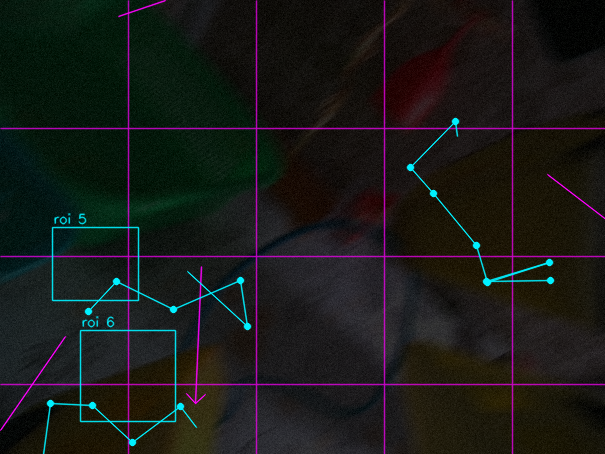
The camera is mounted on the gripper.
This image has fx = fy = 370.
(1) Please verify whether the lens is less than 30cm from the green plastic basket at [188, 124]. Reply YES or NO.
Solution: NO
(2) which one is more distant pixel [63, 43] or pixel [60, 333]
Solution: pixel [63, 43]
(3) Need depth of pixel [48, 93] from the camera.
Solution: 40.3cm
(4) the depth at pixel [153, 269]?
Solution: 34.5cm
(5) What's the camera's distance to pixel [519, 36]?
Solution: 51.3cm
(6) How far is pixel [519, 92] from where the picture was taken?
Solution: 53.7cm
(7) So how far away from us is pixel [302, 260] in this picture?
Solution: 49.1cm
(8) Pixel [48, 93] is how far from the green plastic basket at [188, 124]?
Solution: 15.1cm
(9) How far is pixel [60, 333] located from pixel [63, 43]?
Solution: 40.2cm
